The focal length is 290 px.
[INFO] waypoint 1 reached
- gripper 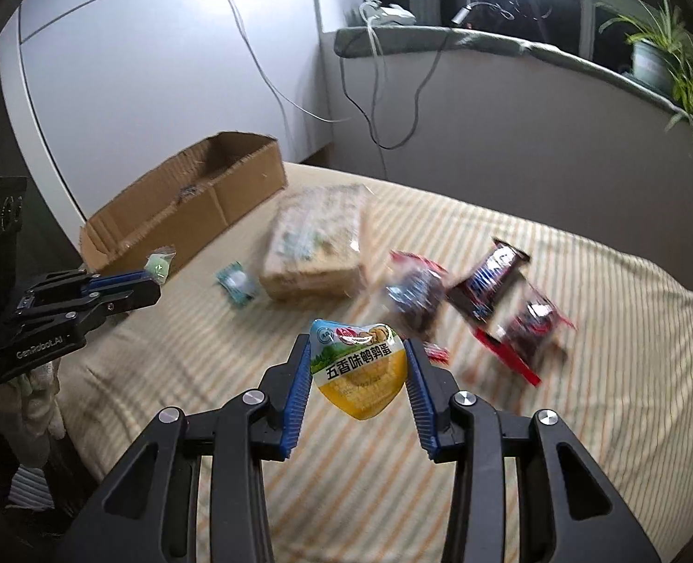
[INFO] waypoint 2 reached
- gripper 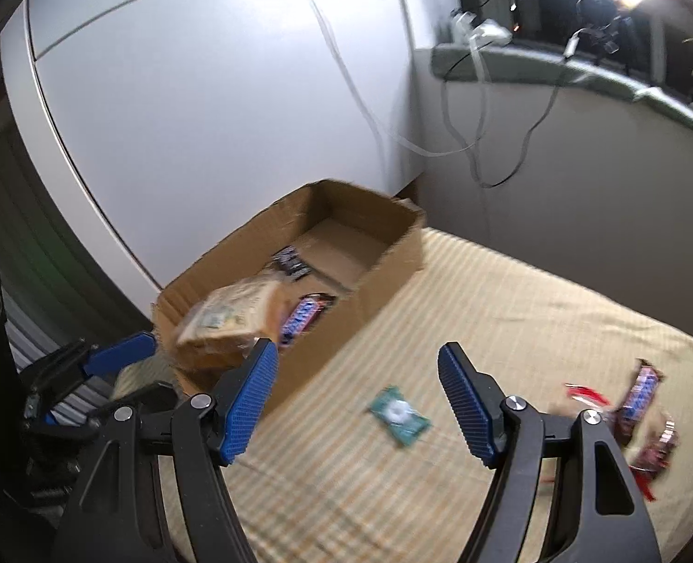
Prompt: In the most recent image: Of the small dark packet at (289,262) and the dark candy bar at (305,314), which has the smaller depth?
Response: The dark candy bar.

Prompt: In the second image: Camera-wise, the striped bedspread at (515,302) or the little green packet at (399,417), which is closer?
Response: The little green packet.

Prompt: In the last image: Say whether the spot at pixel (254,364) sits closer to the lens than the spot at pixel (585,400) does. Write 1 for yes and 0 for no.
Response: 1

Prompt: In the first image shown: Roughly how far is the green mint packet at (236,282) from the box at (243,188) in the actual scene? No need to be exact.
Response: 11 cm.

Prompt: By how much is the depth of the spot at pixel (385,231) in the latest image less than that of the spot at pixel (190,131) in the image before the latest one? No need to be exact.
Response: 8 cm.

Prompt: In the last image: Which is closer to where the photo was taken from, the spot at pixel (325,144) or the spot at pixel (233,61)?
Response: The spot at pixel (233,61).

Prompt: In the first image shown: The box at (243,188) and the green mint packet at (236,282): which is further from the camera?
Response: The box.

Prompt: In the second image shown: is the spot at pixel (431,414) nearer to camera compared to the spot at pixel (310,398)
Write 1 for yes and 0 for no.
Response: 1

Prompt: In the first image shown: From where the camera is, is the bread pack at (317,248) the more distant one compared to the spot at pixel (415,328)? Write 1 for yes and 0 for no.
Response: 1

